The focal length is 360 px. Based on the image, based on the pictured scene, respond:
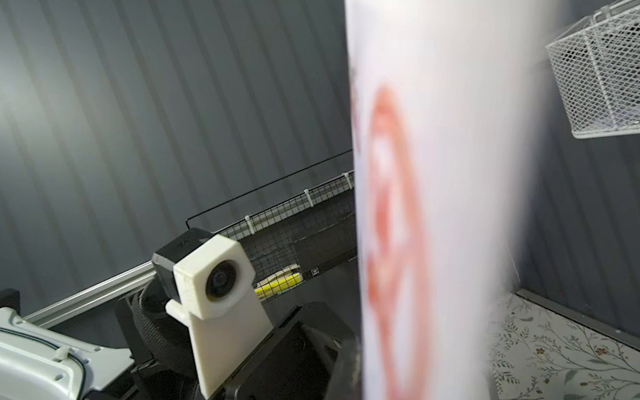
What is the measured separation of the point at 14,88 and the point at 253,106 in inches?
15.28

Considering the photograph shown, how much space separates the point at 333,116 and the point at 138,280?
1.499 ft

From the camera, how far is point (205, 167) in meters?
0.731

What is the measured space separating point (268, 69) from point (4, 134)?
449 millimetres

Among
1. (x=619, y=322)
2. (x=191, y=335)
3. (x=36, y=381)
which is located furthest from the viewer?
(x=619, y=322)

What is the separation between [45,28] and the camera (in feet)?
2.220

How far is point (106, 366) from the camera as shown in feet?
1.121

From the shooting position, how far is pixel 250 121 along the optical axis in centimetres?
73.7

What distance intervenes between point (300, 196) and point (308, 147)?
0.099m

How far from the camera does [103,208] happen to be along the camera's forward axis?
2.332 feet

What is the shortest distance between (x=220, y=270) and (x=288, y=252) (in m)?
0.522

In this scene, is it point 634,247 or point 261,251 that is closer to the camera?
point 634,247

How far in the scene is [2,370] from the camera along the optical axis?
35.9 cm

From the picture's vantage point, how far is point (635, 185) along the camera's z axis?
0.458m

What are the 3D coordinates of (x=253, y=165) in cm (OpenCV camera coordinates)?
(-12.7, -6.8, 74.4)

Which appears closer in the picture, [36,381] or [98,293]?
[36,381]

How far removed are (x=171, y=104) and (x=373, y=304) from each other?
28.95 inches

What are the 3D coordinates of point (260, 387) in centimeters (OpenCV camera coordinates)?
(-2.9, 9.1, 21.3)

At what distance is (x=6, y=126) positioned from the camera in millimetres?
681

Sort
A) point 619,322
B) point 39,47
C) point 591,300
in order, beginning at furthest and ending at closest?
point 39,47
point 591,300
point 619,322

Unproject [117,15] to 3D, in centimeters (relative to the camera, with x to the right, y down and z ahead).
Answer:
(-36.8, -32.1, 69.0)

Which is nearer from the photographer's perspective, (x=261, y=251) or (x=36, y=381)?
(x=36, y=381)

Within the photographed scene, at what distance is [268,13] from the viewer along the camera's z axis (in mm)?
728
